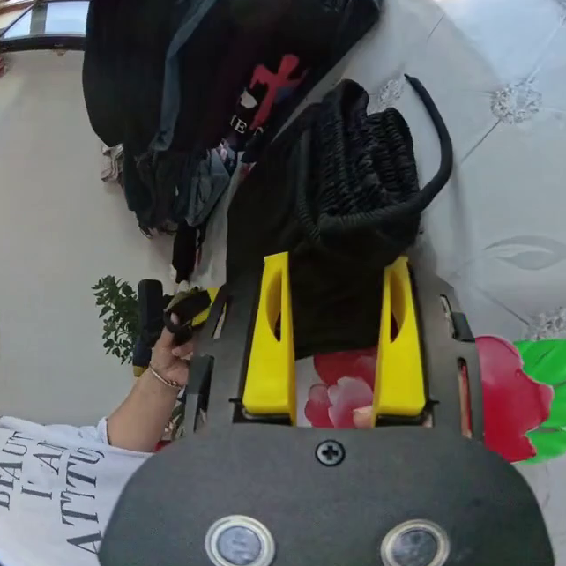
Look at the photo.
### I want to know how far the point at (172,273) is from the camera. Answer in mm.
Roughly 1551 millimeters.

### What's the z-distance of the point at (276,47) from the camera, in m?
0.241 meters, roughly.

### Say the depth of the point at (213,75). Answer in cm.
Estimated at 27.6 centimeters.

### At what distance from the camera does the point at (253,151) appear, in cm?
That's 44.0 centimeters.

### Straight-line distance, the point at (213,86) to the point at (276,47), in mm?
Estimated: 111 millimeters.

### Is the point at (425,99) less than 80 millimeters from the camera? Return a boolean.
false

